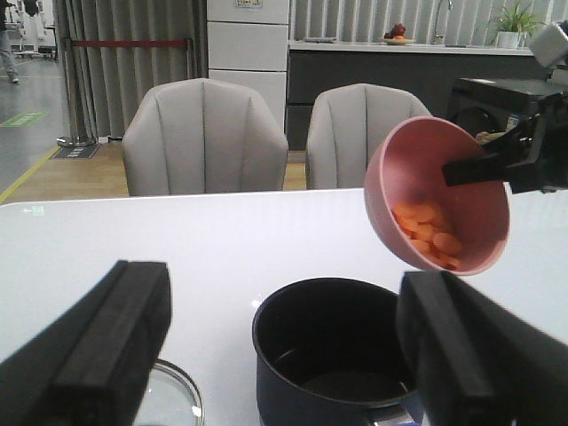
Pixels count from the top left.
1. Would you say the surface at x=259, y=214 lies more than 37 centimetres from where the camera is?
yes
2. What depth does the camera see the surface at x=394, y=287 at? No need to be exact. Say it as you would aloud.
sixty-three centimetres
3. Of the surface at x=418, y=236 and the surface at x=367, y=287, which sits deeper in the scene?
the surface at x=367, y=287
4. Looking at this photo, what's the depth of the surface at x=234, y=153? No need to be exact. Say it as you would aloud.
one hundred thirty-seven centimetres
